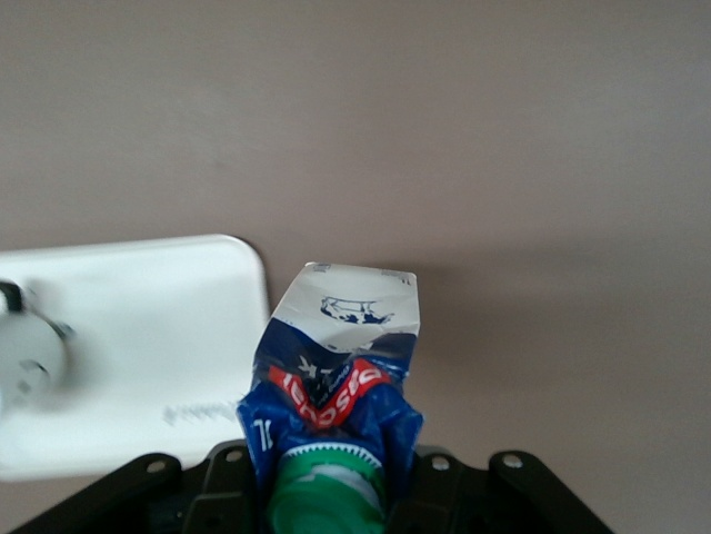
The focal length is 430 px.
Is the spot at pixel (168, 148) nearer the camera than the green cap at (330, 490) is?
no

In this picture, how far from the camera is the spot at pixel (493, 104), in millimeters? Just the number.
371

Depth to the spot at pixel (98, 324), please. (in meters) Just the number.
0.403

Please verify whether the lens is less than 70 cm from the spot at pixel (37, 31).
yes

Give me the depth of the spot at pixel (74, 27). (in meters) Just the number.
0.357

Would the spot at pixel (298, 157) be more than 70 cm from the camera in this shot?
no

